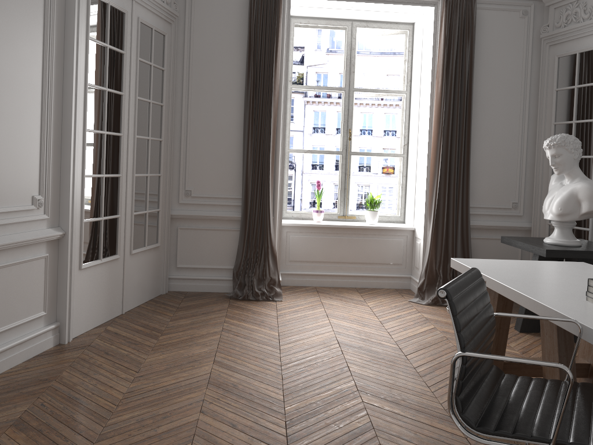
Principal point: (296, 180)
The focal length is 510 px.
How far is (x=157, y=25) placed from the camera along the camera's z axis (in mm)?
4684

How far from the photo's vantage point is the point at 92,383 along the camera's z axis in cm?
297

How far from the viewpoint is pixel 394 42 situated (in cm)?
874

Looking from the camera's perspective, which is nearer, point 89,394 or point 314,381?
point 89,394

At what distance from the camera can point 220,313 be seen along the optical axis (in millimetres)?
4450

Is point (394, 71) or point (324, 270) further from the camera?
point (394, 71)

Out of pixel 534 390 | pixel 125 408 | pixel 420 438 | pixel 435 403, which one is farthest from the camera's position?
pixel 435 403

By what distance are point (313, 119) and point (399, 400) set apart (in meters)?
6.31

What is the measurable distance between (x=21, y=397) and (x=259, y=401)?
1.28 meters

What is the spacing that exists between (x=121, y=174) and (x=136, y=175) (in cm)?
24

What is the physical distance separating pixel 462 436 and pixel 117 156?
3.15 metres

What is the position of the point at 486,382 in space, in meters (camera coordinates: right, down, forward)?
(0.71, 0.75, 1.90)

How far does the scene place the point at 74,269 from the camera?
3672mm

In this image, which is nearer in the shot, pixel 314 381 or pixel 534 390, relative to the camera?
pixel 534 390

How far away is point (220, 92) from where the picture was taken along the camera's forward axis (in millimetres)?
5161

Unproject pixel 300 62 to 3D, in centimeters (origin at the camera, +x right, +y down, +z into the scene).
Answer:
(7, -201, 872)

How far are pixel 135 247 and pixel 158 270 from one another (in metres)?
0.53

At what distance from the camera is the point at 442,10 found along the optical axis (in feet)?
17.0

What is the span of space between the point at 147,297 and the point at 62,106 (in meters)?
2.02

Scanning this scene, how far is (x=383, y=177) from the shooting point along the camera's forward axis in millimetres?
8805

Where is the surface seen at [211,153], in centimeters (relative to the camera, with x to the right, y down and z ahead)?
(-86, -28, 518)

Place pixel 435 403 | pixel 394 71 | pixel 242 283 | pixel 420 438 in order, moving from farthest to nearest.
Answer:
pixel 394 71 → pixel 242 283 → pixel 435 403 → pixel 420 438

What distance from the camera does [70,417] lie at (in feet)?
8.43
